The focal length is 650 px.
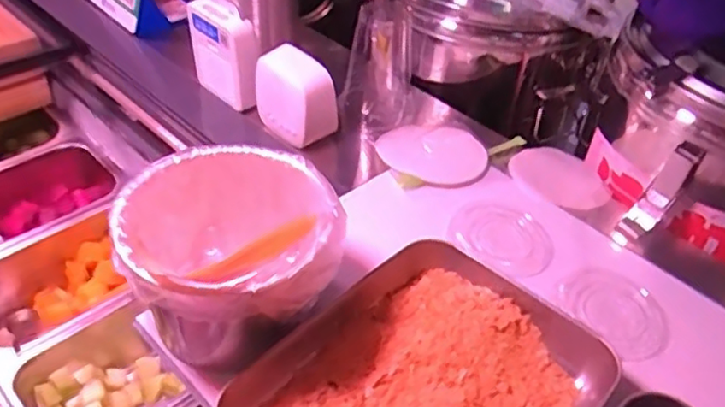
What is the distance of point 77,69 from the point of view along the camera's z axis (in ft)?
2.93

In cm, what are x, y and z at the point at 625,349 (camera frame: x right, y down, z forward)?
(22.1, 12.3, 54.6)

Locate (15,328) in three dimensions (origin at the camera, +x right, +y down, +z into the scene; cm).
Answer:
(-42.3, 15.3, 79.3)

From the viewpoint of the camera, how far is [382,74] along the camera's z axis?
0.85 m

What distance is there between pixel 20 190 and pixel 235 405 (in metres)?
0.64

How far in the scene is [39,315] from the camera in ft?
2.64

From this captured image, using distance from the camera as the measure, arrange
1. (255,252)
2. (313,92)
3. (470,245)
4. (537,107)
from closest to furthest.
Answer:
(255,252), (470,245), (313,92), (537,107)

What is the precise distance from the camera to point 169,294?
0.44 metres

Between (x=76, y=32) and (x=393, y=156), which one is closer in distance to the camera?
(x=393, y=156)

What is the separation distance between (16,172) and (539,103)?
28.44 inches

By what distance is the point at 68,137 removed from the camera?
96.0 centimetres

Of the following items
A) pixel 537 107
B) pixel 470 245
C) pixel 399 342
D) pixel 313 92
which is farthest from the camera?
pixel 537 107

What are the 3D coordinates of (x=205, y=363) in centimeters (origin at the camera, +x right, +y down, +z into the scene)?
(-12.2, 12.4, 50.3)

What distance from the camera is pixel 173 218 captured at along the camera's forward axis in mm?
524

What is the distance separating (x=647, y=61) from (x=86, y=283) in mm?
721

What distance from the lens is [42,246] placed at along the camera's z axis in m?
0.81

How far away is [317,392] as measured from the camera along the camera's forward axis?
48.0 centimetres

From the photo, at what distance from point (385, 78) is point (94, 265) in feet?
1.48

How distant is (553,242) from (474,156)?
149mm

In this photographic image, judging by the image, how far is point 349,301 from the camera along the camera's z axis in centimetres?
52.8

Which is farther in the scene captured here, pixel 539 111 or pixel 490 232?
pixel 539 111

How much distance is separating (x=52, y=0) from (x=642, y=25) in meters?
0.75

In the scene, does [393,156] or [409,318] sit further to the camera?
[393,156]
